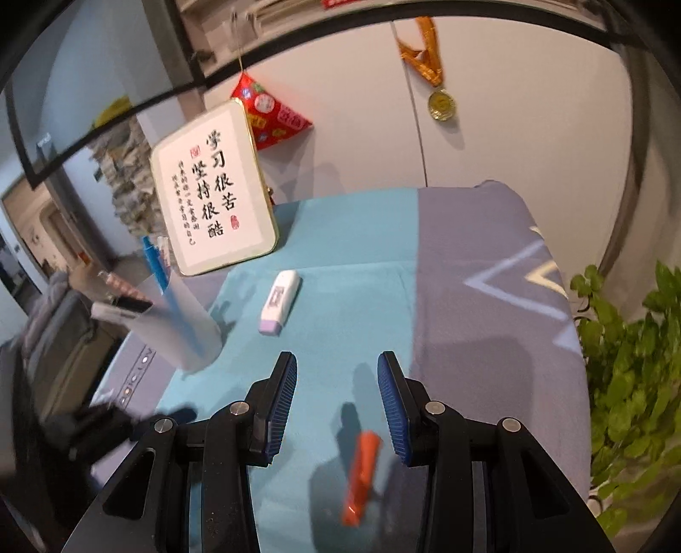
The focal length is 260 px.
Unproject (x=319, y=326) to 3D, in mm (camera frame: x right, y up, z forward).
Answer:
(-18, -34, 245)

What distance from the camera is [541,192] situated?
0.430 metres

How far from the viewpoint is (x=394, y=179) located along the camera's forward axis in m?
0.559

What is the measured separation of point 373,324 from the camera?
0.230 m

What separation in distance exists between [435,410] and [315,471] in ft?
0.423

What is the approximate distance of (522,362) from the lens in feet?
0.528

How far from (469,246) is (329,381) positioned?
0.664 feet

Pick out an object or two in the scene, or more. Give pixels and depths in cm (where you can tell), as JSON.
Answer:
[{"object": "leafy plant", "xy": [630, 370]}, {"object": "framed calligraphy board", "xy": [213, 191], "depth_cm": 33.0}]

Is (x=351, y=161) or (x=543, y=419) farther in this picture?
(x=351, y=161)

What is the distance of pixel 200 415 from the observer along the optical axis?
8.09 inches

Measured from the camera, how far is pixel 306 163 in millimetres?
595

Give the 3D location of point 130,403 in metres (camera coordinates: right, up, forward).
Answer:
(-0.260, -0.141, 0.229)

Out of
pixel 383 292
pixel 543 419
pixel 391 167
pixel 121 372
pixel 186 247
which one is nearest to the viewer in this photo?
pixel 543 419

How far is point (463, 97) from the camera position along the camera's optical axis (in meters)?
0.362

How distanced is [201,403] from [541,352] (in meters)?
0.307

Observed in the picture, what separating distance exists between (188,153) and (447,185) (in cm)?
52.0

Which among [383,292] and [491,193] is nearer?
[383,292]

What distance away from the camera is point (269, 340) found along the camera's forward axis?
0.819ft
